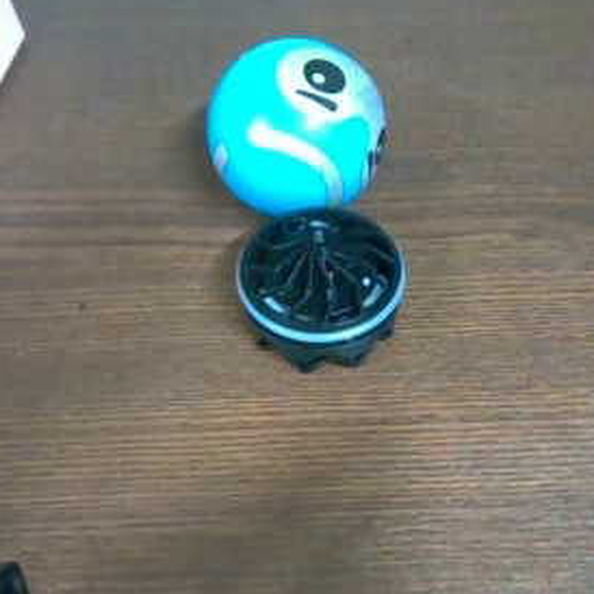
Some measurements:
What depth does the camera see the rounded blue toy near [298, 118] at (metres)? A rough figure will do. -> 0.22 metres.
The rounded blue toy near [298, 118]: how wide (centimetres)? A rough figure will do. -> 6 centimetres.
